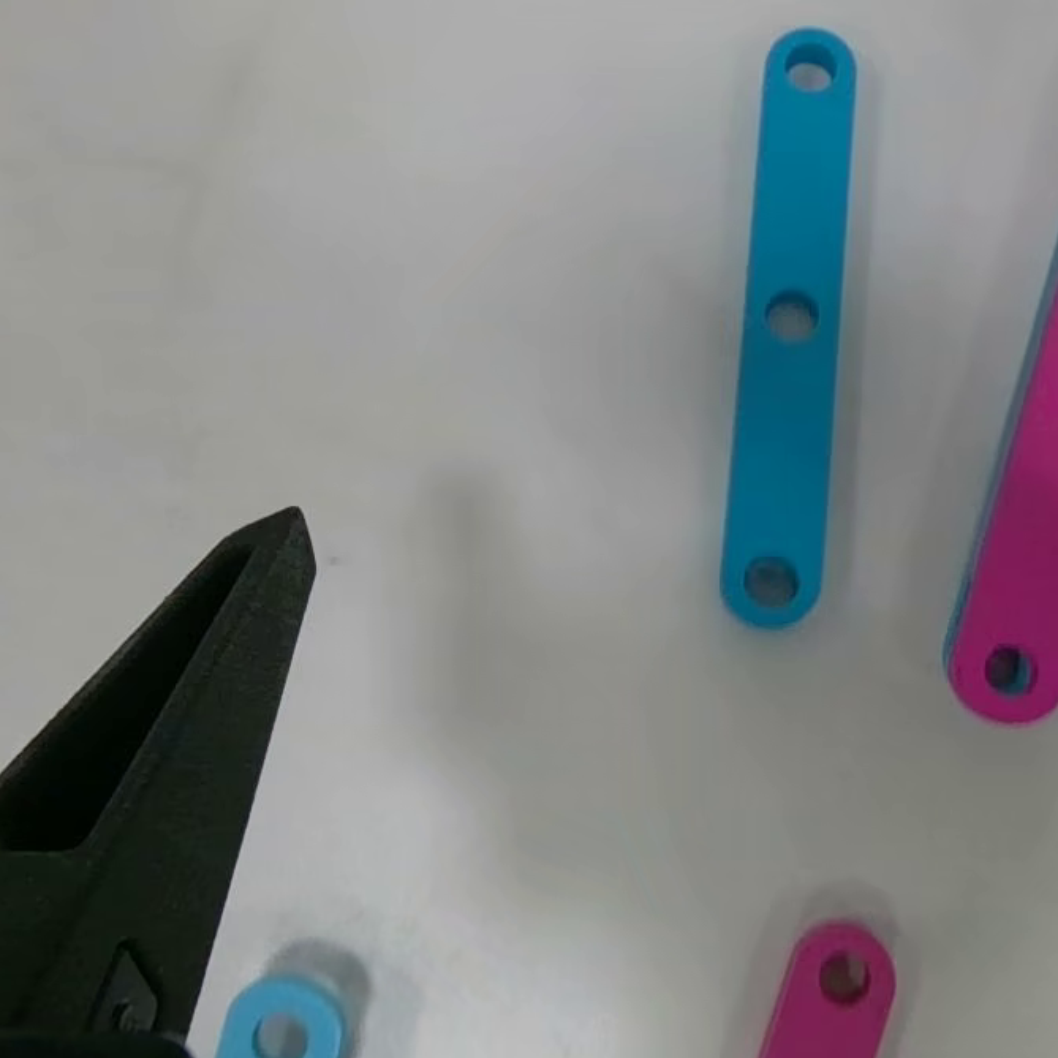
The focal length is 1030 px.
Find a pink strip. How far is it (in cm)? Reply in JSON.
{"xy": [1030, 595], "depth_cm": 17.8}
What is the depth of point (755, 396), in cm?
18.9
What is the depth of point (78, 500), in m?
0.20
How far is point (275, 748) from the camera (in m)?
0.19
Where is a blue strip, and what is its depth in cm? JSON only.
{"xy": [777, 511], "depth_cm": 18.6}
